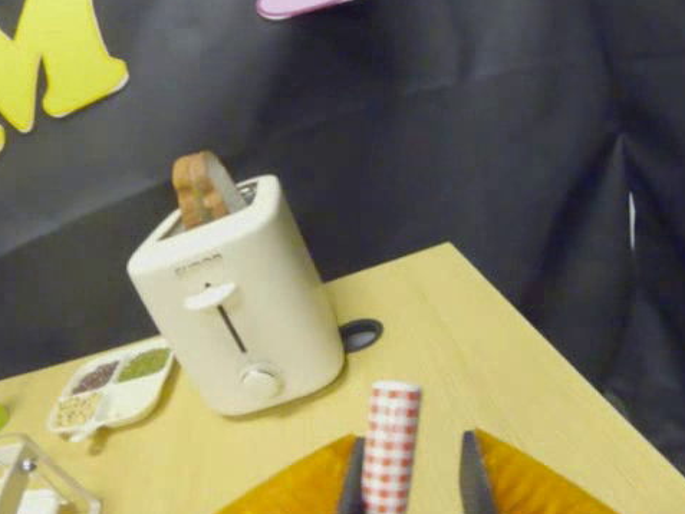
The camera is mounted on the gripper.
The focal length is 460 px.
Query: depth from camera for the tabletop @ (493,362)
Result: 349 mm
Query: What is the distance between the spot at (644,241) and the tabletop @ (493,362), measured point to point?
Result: 562 mm
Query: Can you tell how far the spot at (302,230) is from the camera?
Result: 685 mm
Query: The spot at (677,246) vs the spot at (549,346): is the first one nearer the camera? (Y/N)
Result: N
